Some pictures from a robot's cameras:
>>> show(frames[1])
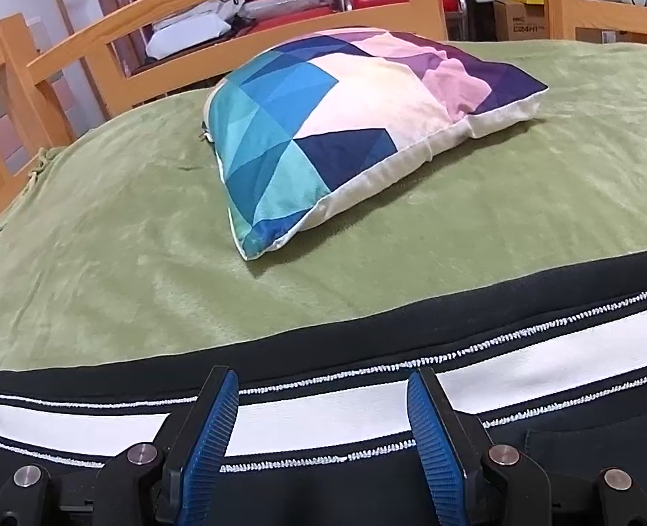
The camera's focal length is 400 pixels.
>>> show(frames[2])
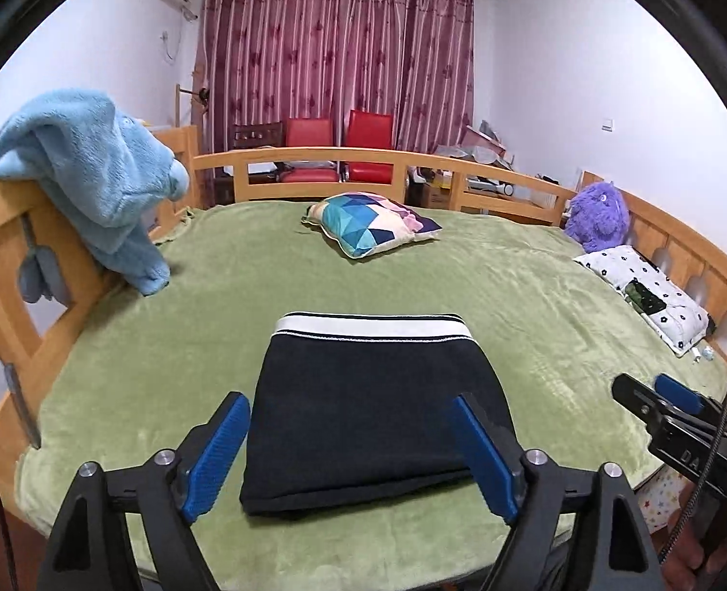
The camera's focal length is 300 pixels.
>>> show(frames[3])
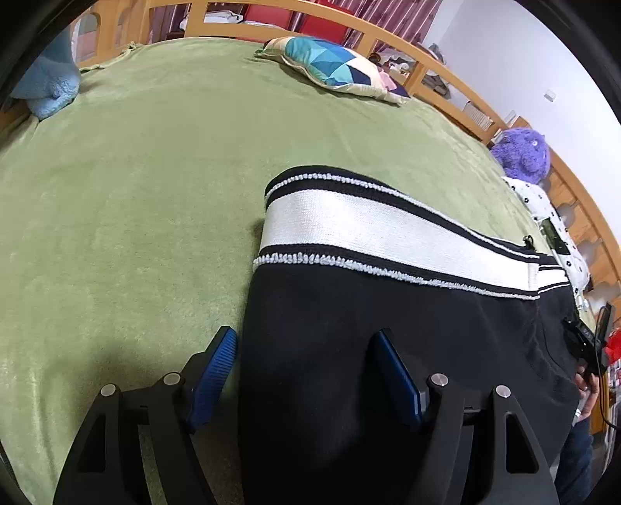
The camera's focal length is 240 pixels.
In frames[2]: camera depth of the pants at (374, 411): 33.2 centimeters.
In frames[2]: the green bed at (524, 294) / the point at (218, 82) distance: 255.5 centimeters.
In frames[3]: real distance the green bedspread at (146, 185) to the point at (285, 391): 15.7 centimeters.
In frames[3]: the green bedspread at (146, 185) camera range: 13.4 centimeters.
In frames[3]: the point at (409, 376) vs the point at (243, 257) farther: The point at (243, 257).
